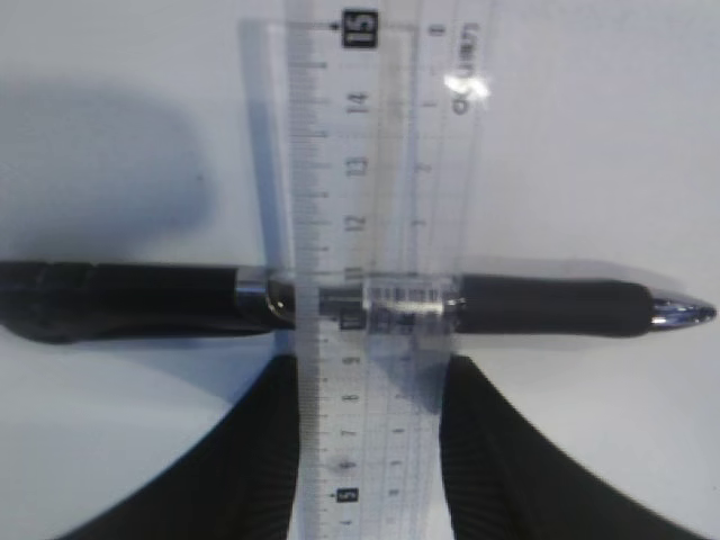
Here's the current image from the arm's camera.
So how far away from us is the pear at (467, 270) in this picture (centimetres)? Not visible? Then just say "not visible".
not visible
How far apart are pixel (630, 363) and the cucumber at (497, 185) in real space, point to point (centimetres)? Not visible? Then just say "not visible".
not visible
Locate the black pen and estimate the distance from the camera (centimetres). Not visible? Then just say "not visible".
(539, 306), 10.8 cm
